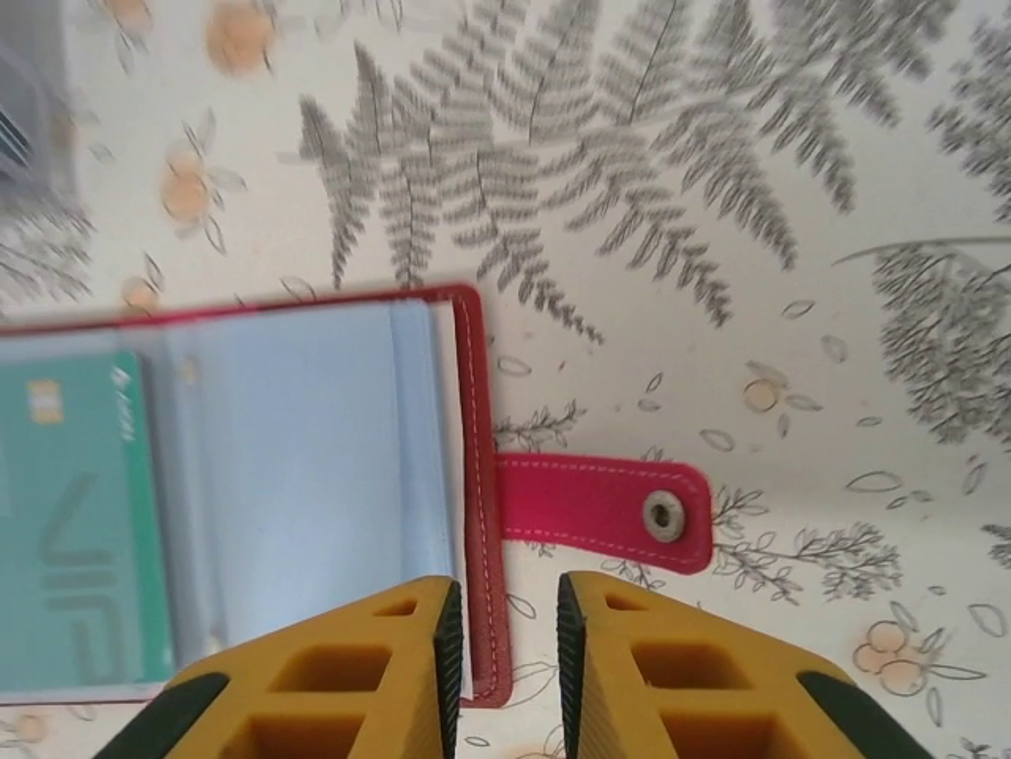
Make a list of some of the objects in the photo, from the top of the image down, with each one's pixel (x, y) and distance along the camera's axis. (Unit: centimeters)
1. red leather wallet: [588, 503], 14.0 cm
2. green card: [84, 603], 16.4 cm

